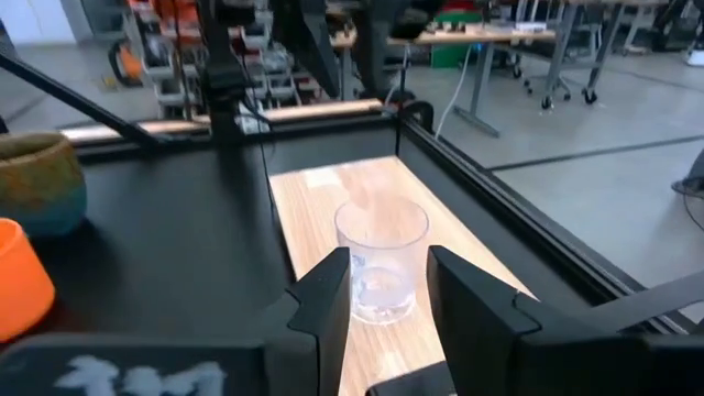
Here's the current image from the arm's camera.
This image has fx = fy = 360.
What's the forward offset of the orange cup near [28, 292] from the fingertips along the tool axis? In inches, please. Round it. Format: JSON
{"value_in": 7}

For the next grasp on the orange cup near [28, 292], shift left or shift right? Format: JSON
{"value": "left"}

